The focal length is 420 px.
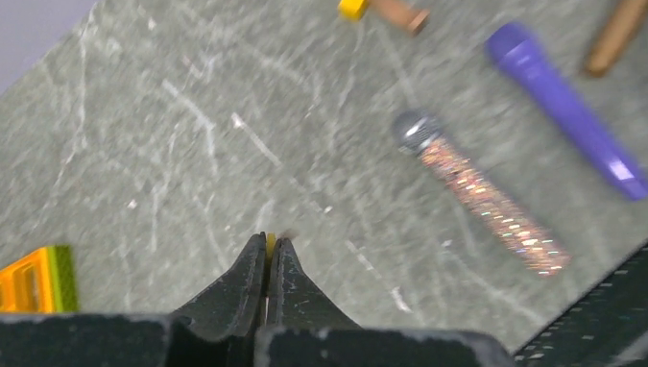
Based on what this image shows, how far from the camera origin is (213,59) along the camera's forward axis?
0.551 metres

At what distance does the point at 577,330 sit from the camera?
46.2cm

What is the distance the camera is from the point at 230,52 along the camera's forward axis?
55.0 cm

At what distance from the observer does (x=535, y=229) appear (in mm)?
465

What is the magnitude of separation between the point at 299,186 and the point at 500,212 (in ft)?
0.752

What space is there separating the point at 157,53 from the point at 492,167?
0.459 meters

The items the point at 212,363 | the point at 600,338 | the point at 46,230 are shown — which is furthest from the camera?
the point at 46,230

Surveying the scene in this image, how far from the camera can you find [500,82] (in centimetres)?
51.2

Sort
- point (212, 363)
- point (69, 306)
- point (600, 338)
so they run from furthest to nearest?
point (69, 306), point (600, 338), point (212, 363)

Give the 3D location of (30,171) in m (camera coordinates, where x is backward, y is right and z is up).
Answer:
(-0.552, -0.417, 0.017)

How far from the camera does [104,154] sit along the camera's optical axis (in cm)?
54.6

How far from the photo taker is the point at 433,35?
0.528 m

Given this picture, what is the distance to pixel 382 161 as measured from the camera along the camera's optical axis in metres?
0.510

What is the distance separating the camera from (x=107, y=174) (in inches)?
21.29

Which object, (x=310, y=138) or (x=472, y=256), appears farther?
(x=310, y=138)

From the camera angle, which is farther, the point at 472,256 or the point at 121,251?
the point at 121,251

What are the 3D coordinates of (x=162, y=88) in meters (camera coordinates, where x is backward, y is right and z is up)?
(-0.552, -0.220, 0.129)

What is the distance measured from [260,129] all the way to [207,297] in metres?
0.457

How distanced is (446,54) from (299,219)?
27.1 centimetres

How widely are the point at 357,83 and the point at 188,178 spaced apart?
0.248 metres

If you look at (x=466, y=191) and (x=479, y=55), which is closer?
(x=466, y=191)

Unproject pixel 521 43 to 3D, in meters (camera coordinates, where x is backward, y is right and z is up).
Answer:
(-0.469, 0.213, 0.151)

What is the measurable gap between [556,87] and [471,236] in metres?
0.184
